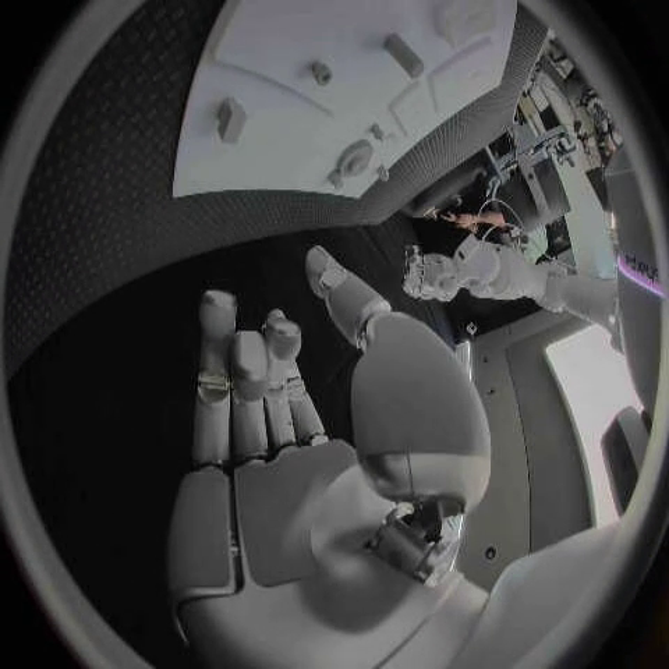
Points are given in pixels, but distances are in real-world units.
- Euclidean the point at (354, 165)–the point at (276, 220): 153 millimetres.
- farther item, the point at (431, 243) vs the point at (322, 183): The point at (431, 243).
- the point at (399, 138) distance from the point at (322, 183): 155 millimetres.
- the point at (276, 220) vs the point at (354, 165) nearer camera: The point at (354, 165).
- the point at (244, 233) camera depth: 274 millimetres.
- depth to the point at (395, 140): 247 millimetres.
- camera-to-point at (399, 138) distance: 248 millimetres.
